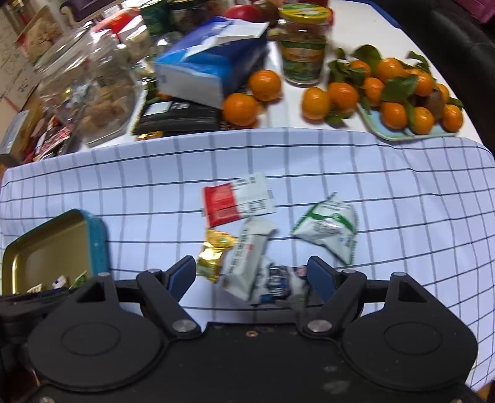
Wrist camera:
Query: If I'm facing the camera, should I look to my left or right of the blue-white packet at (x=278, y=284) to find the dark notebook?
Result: Right.
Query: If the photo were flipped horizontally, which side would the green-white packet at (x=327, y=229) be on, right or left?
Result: Left.
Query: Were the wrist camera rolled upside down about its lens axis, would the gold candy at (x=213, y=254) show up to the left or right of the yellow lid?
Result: Right.
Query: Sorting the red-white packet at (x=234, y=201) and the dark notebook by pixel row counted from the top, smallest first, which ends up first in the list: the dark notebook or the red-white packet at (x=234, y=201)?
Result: The dark notebook.
